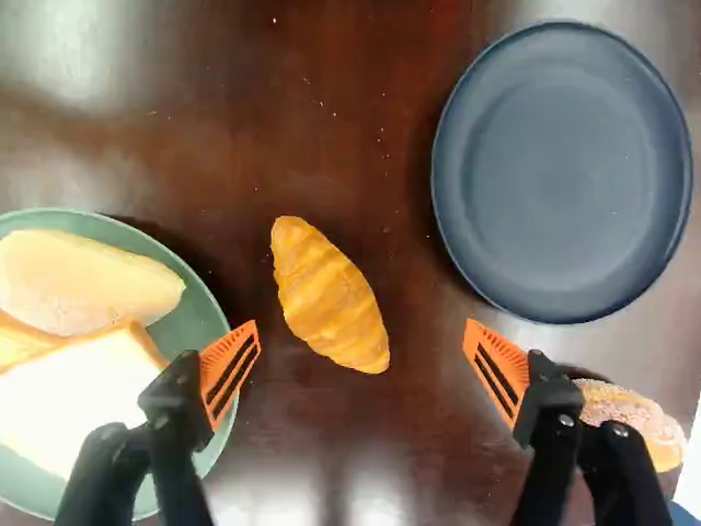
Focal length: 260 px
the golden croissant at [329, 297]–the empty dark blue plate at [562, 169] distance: 236 mm
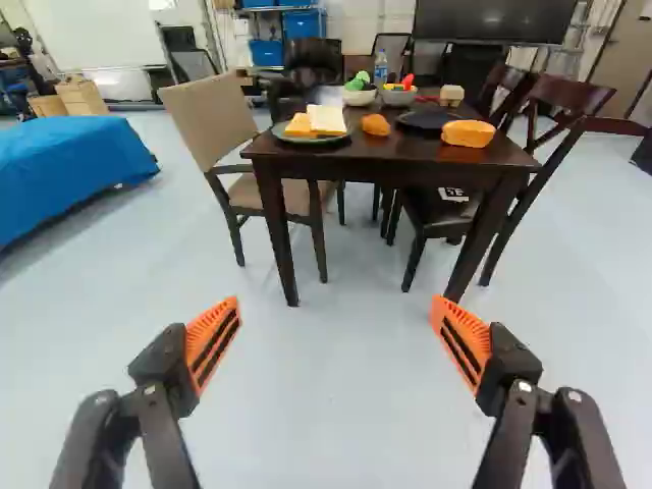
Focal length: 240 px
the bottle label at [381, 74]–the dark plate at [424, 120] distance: 382 mm
